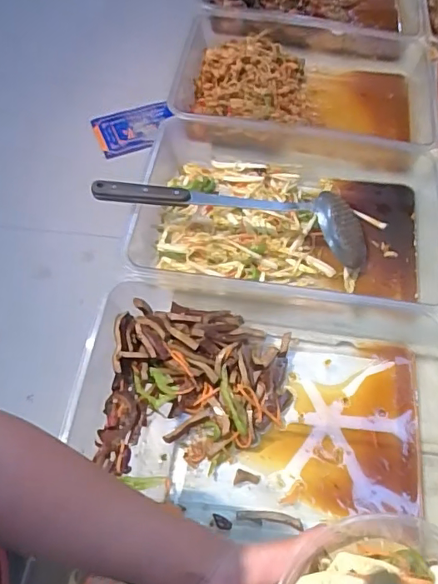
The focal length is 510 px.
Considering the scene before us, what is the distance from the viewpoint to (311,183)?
83.2cm

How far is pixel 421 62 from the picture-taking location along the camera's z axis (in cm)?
101.6

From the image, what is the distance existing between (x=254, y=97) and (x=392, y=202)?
290 millimetres

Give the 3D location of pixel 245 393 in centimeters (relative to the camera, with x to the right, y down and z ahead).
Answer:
(3.1, 12.0, 58.5)

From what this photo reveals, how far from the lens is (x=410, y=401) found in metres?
0.596

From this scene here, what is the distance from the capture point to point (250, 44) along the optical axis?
3.229 ft

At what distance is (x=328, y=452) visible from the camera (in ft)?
1.892

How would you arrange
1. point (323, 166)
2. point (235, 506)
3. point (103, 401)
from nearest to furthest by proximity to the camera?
point (235, 506) < point (103, 401) < point (323, 166)

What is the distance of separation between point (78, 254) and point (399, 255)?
4.168 ft

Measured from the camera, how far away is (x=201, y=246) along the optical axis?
2.277 feet

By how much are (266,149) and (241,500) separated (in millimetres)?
563

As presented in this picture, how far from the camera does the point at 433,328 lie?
0.651 metres

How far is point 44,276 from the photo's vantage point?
70.73 inches

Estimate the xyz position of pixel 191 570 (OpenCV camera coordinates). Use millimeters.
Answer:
(-21, 207, 363)

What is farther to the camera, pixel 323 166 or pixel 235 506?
pixel 323 166

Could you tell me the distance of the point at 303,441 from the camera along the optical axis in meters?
0.583

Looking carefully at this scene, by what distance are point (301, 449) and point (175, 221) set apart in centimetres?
35.7

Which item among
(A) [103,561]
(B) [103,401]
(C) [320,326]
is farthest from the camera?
(C) [320,326]

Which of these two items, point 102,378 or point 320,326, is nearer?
point 102,378

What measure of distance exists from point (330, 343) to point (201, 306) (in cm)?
17.8

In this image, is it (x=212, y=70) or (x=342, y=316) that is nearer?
(x=342, y=316)

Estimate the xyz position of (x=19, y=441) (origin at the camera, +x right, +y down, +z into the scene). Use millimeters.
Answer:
(-136, 103, 349)

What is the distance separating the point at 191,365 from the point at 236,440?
0.103 m
